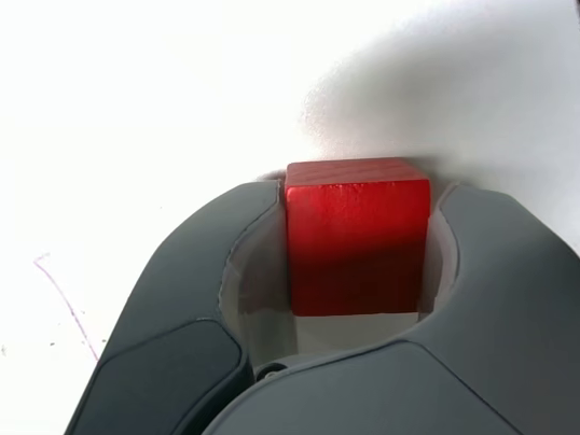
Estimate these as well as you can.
> Under 53 mm from the camera, the red cube at 356,240? True or false?
False.
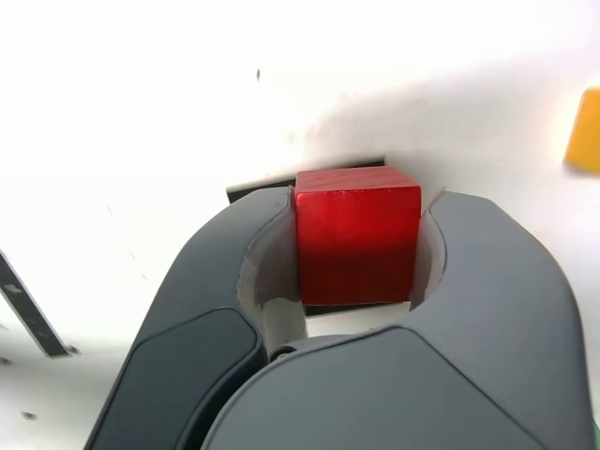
> Under 80 mm from the camera, the red cube at 356,234? True or false?
False.
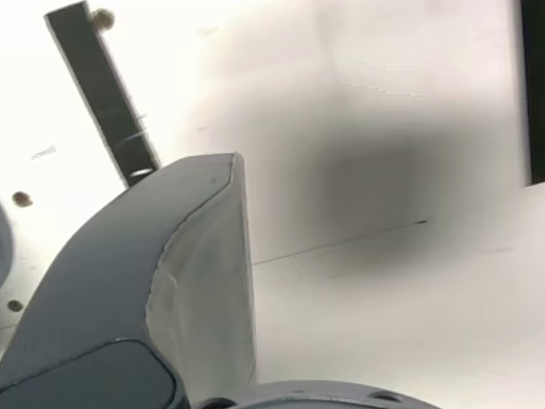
> Under 200 mm from the camera, the thin black strip at 103,94? True or false?
False.
